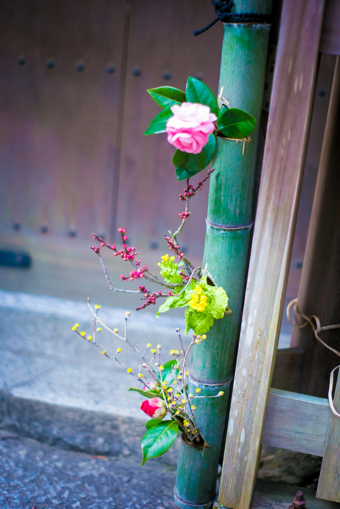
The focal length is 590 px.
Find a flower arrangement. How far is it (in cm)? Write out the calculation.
Pixel: (179, 278)
Edges: (149, 458), (198, 80)
Size in the image = √((198 - 149)² + (458 - 80)²) = 381 px
True size ≈ 59.0 cm
Distance = focal length · true size / size in the image = 590 · 59.0 / 381 = 91.4 cm
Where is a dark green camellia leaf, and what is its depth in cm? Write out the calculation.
Pixel: (193, 160)
Edges: (176, 173), (215, 144)
Size in the image = √((215 - 176)² + (173 - 144)²) = 49 px
True size ≈ 7.1 cm
Distance = focal length · true size / size in the image = 590 · 7.1 / 49 = 85.5 cm
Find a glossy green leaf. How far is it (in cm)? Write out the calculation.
Pixel: (158, 439)
Edges: (141, 464), (175, 421)
Size in the image = √((175 - 141)² + (464 - 421)²) = 55 px
True size ≈ 8.9 cm
Distance = focal length · true size / size in the image = 590 · 8.9 / 55 = 95.5 cm
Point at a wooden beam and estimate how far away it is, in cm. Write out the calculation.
Pixel: (296, 422)
Edges: (266, 408), (326, 435)
Size in the image = √((326 - 266)² + (435 - 408)²) = 66 px
True size ≈ 10.4 cm
Distance = focal length · true size / size in the image = 590 · 10.4 / 66 = 93.0 cm
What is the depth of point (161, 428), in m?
0.974
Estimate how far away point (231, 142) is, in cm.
87.3
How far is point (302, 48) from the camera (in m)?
0.806
